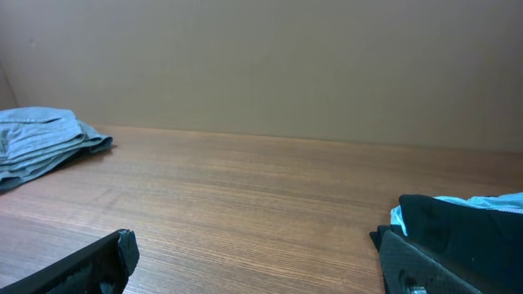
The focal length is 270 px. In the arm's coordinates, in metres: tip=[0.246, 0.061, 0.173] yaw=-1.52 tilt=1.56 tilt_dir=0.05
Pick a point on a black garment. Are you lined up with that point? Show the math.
Black garment: at (475, 235)
Spot straight below the gripper: below the image
Offset right in the image ~ 0.242 m
Offset up in the image ~ 0.161 m
Image right, in the arm's axes = (cos(yaw), sin(yaw)) = (cos(-1.52), sin(-1.52)) = (0.051, -0.999)
Image up, in the arm's axes = (-sin(yaw), cos(yaw)) = (0.999, 0.051)
Move = offset right * image right + offset up * image up = 0.242 * (0.051, -0.999) + 0.161 * (0.999, 0.051) = (0.173, -0.234) m
Target = tip + move = (0.246, 0.061) + (0.173, -0.234) = (0.419, -0.173) m
Length of the move = sqrt(0.173**2 + (-0.234)**2) = 0.291 m
Lined up (within 0.02 m)? 0.291 >= 0.02, so no
